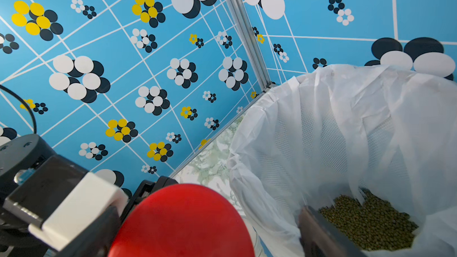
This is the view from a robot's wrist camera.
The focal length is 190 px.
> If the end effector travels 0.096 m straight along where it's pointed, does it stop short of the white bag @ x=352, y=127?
Yes
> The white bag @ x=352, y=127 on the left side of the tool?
No
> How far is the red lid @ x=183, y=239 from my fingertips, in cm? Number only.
1.5
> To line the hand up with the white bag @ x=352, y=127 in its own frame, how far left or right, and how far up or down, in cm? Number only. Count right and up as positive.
[22.9, -6.8]
